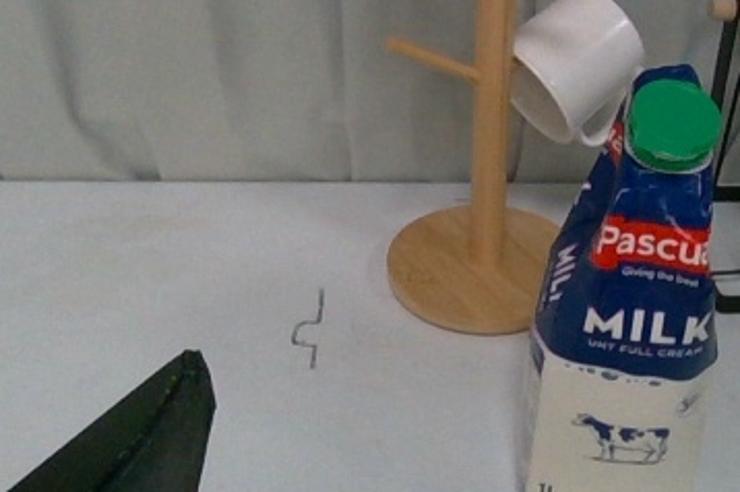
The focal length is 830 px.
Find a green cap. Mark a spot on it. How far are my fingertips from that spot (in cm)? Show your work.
Where the fingertips would meet: at (530, 362), depth ≈ 10.2 cm
Green cap: at (672, 114), depth ≈ 27.5 cm
Forward = object depth − fingertip depth = 27.5 − 10.2 = 17.3 cm
Right of the fingertips ≈ 6.3 cm
Down from the fingertips ≈ -4.6 cm
Straight-line distance = √(forward² + right² + down²) = √(17.3² + 6.3² + (-4.6)²) = 19.0 cm
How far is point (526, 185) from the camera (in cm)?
62.8
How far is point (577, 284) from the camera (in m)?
0.30
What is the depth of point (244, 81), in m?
0.56
